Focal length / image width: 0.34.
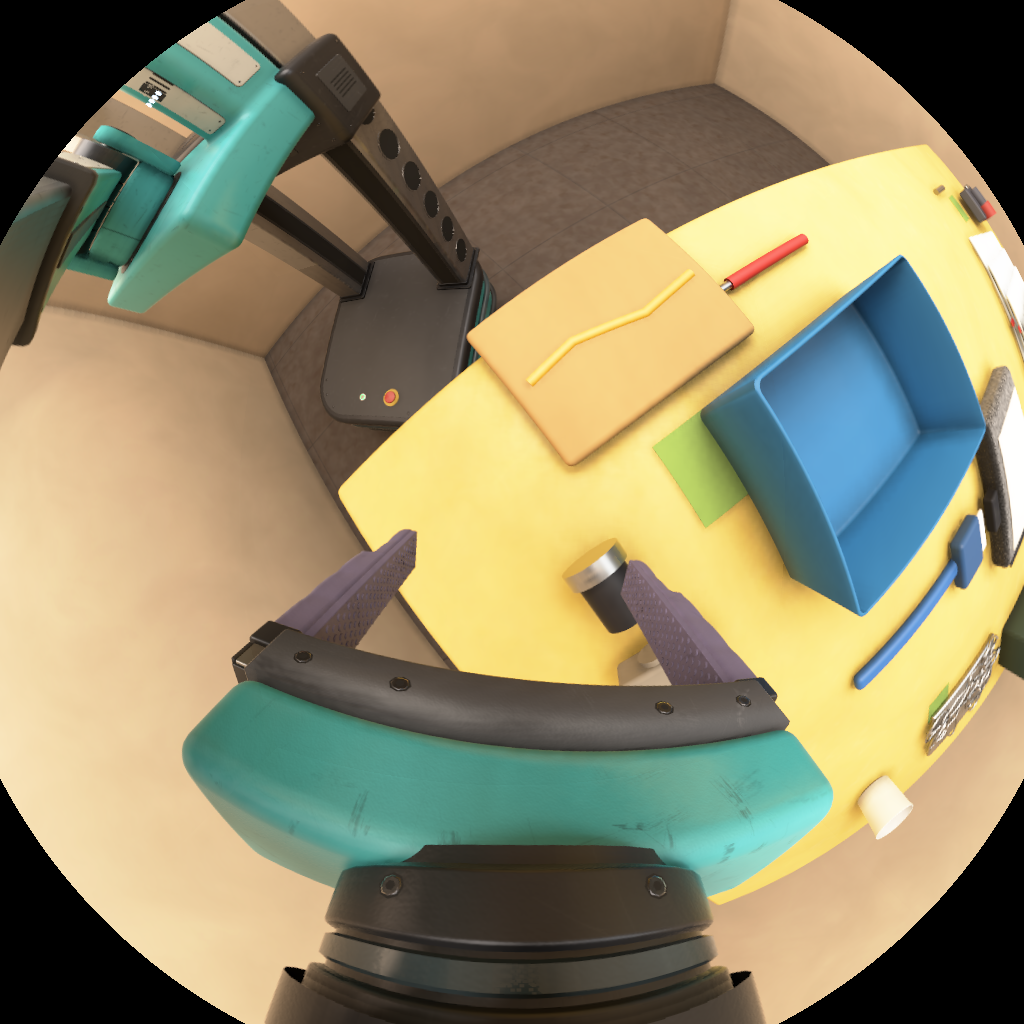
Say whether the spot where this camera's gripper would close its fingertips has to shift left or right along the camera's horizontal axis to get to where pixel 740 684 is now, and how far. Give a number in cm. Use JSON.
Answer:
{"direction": "right", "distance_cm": 5.6}

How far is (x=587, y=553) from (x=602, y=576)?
0.169ft

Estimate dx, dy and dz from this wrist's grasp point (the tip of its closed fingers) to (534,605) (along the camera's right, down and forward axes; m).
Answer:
(0.018, 0.069, 0.158)

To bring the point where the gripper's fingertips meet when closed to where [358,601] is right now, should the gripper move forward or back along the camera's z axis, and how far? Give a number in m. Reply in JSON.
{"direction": "back", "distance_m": 0.083}

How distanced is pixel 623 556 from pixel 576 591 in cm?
4.8

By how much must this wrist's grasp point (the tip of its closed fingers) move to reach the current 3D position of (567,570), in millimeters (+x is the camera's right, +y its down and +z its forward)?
(44, 21, 99)

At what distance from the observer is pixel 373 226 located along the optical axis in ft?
3.43

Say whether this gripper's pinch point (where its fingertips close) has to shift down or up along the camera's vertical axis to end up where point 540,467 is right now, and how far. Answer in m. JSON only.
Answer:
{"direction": "up", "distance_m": 0.077}

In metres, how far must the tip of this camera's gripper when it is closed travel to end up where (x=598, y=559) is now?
0.08

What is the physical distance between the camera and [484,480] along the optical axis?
362 millimetres

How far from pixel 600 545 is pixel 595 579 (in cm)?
4.9

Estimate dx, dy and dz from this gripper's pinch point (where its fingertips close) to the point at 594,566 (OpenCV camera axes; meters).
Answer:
(0.058, 0.011, 0.058)

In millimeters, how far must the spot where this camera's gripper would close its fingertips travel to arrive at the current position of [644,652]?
182

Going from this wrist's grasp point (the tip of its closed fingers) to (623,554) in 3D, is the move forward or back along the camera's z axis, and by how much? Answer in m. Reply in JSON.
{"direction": "forward", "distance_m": 0.069}

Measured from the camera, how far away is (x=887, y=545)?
0.634 feet

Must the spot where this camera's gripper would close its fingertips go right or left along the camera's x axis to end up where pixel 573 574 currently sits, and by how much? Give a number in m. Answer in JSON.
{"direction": "right", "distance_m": 0.044}

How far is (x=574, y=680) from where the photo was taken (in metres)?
0.36

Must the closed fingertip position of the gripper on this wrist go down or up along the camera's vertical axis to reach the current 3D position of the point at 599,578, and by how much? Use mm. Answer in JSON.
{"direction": "down", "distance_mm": 20}

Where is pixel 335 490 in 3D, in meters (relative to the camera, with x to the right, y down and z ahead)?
(-0.688, -0.084, 1.236)

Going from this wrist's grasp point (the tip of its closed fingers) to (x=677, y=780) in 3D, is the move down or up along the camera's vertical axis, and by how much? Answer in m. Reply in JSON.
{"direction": "down", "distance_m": 0.016}
